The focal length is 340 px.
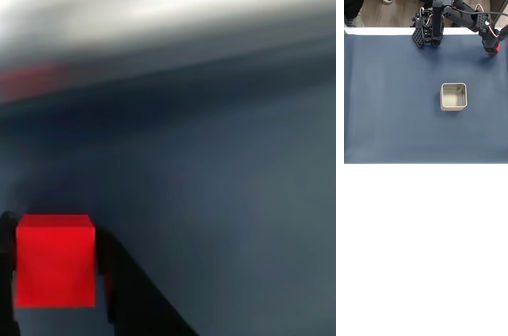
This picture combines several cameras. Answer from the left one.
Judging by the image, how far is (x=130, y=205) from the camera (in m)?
0.157

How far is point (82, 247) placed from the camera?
127 mm

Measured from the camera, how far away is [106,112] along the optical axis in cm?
15.8

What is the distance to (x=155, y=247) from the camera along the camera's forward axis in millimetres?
159
